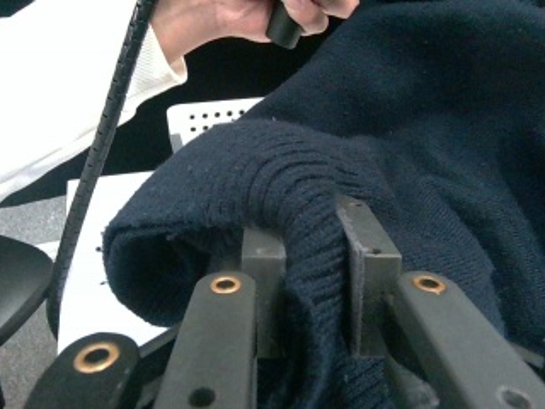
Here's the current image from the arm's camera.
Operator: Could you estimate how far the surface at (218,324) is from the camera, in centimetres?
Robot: Relative to the camera, the surface at (218,324) sits at a depth of 6.3 cm.
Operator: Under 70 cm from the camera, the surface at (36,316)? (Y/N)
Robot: N
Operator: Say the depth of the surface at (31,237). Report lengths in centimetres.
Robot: The surface at (31,237) has a depth from the camera of 119.5 cm.
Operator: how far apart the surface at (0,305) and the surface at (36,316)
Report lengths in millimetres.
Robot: From the surface at (0,305) to the surface at (36,316) it is 895 mm.
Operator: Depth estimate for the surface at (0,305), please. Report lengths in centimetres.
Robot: Along the camera's viewing axis, the surface at (0,305) is 27.2 cm out.
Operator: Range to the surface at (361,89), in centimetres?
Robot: The depth of the surface at (361,89) is 18.3 cm.
